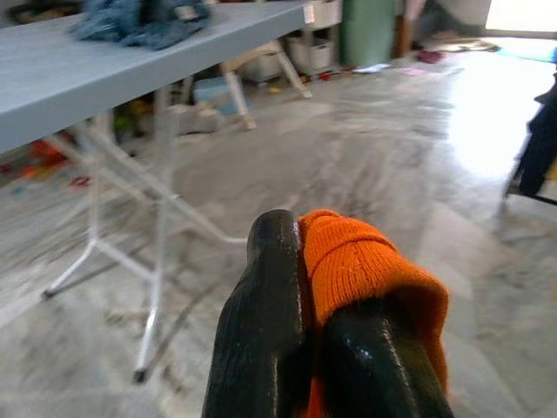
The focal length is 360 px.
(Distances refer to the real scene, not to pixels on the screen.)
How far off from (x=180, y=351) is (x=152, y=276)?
208 millimetres

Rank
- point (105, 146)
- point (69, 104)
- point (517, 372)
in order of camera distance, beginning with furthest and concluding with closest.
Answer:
1. point (517, 372)
2. point (105, 146)
3. point (69, 104)

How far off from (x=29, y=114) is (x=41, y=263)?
3.290 ft

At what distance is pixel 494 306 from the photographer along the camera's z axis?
3.052 feet

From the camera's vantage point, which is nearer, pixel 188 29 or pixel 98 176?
pixel 188 29

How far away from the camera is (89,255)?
1.08 meters

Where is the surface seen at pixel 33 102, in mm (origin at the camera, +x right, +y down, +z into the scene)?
(-296, -124, 418)

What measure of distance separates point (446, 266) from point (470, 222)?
0.24m

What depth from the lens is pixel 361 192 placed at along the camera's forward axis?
1358 mm

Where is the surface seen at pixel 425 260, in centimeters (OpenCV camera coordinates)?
(43.2, 16.3, 106.8)

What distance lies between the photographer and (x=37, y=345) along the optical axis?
952mm

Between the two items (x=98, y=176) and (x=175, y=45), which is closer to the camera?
(x=175, y=45)

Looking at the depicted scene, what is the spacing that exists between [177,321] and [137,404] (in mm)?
217

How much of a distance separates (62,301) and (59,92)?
0.85 metres

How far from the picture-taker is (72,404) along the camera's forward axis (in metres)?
0.83

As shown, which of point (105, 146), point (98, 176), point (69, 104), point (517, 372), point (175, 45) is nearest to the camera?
point (69, 104)

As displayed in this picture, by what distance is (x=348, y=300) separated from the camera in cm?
5.8

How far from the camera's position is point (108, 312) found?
101.5cm

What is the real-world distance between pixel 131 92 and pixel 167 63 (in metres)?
0.08

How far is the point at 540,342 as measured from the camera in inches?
33.70

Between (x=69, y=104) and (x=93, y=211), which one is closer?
(x=69, y=104)

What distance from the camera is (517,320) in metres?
0.90

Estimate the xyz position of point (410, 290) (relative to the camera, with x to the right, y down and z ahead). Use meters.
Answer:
(0.022, 0.014, 0.061)
